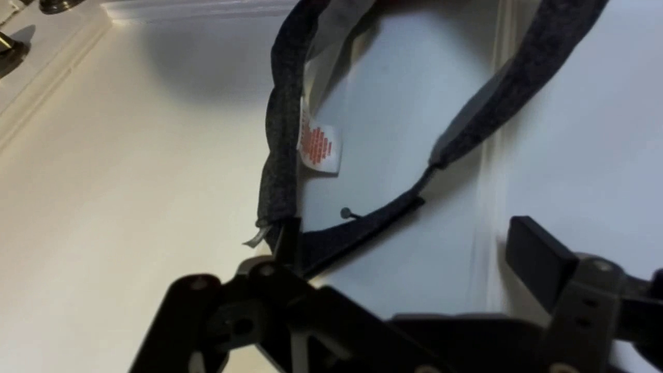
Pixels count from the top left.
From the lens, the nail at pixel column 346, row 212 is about 21.8cm away.
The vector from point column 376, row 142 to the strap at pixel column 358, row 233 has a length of 6.7cm.
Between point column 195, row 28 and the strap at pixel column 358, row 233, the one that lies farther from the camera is point column 195, row 28.
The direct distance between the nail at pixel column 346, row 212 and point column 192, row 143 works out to 13.5cm.
